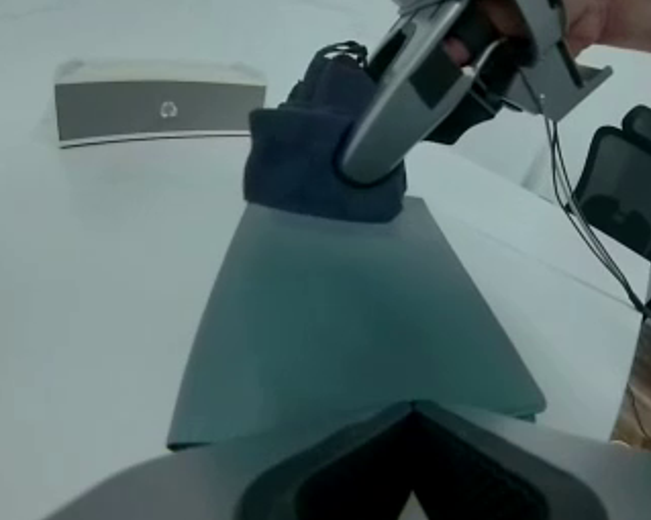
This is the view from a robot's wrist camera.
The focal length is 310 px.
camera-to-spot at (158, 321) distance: 14.5 centimeters
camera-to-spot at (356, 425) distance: 9.2 centimeters
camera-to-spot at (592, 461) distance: 4.4 centimeters
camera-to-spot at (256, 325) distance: 13.4 centimeters
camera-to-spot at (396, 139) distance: 13.4 centimeters
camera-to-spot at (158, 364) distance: 12.6 centimeters
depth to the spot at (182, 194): 24.9 centimeters
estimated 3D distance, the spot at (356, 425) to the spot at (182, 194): 22.6 centimeters
